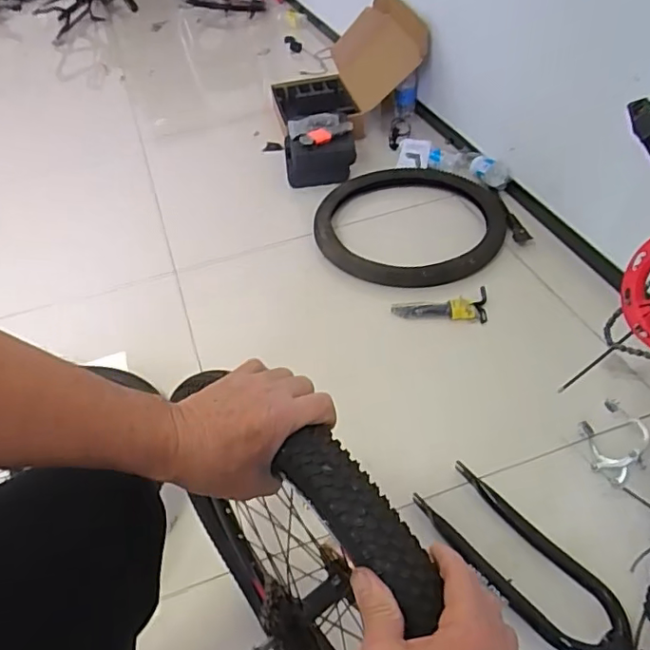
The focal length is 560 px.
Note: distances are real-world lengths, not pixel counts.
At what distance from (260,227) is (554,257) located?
140.7 cm

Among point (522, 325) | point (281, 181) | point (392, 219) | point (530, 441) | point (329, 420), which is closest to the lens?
point (329, 420)

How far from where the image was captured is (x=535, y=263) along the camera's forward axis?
128.0cm

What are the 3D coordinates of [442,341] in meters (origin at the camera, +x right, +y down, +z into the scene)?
(0.239, 0.034, 1.138)

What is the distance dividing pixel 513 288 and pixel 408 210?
1.273 ft

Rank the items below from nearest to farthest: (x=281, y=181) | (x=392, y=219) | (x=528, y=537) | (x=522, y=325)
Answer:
1. (x=528, y=537)
2. (x=522, y=325)
3. (x=392, y=219)
4. (x=281, y=181)

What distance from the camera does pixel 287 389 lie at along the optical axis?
1.464 feet

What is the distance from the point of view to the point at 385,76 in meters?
1.85

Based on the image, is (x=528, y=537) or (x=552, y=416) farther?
(x=552, y=416)

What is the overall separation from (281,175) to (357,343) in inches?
44.06

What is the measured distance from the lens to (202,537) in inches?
35.38

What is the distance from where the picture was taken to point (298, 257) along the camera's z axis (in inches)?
54.18

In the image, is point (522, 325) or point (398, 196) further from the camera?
point (398, 196)

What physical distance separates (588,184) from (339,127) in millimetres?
666

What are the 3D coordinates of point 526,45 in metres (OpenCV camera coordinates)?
(0.516, -0.716, 1.433)

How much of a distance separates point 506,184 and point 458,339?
511mm

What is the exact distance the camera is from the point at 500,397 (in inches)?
40.36

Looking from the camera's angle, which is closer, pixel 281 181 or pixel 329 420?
pixel 329 420

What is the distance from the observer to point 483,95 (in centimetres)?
155.8

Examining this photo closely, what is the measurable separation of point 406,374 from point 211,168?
1.65m

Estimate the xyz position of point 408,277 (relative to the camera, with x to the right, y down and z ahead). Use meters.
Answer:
(0.188, -0.109, 1.260)

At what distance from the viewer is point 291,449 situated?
42.3cm

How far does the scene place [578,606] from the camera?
0.82 metres
